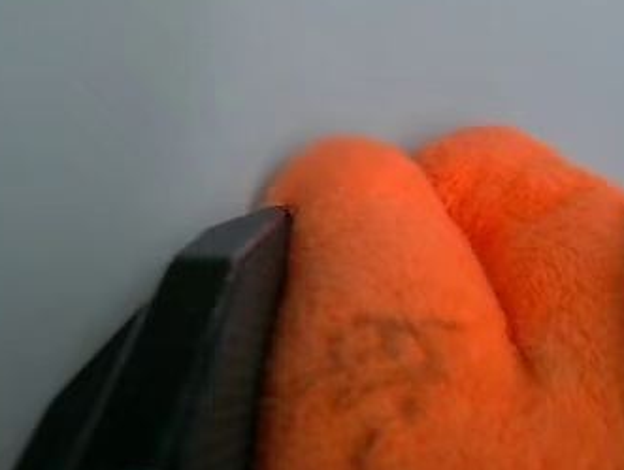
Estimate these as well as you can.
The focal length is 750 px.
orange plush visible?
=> yes
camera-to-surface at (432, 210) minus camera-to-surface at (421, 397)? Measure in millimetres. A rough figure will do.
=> approx. 23 millimetres
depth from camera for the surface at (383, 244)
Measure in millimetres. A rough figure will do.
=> approx. 88 millimetres
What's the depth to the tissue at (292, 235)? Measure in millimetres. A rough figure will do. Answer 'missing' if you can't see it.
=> missing
